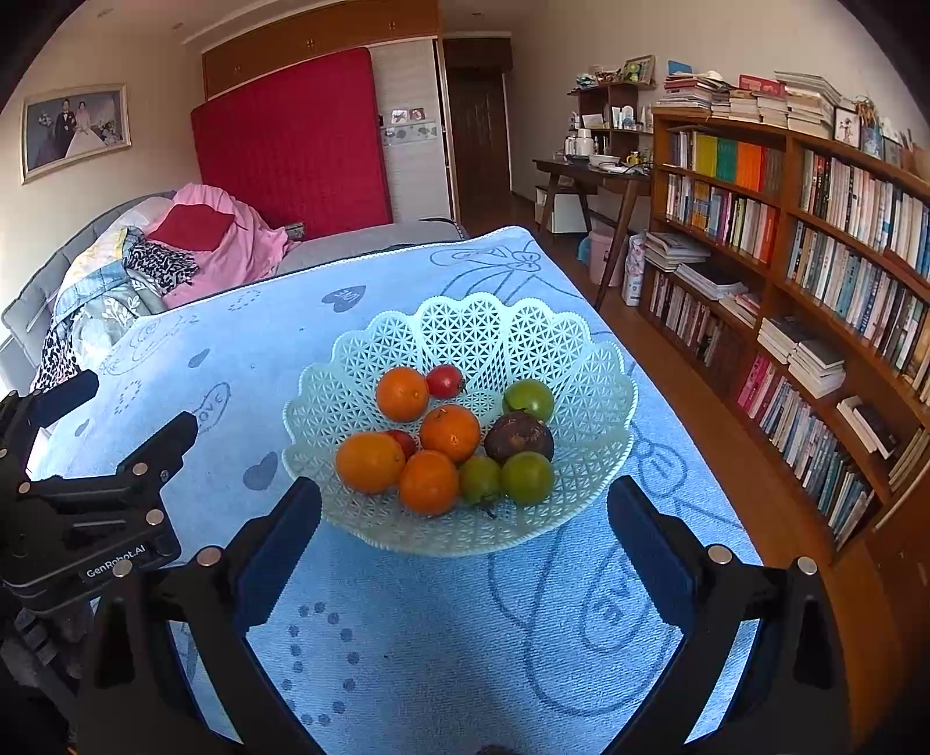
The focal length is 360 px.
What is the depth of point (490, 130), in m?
4.442
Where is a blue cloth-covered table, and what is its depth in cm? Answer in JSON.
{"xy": [407, 639], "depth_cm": 14.6}
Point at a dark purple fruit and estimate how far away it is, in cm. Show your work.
Location: (518, 437)
Endpoints: (484, 439), (551, 434)
Size in pixels = √((551 - 484)² + (439 - 434)²) = 67 px
Physical size ≈ 4.0 cm
Depth = focal length × physical size / size in pixels = 360 × 4.0 / 67 = 21.5 cm
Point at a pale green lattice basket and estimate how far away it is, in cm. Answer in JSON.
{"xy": [465, 331], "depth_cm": 29.7}
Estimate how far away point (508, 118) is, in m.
4.240
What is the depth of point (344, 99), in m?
2.175
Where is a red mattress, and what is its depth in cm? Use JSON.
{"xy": [291, 140], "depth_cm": 231.4}
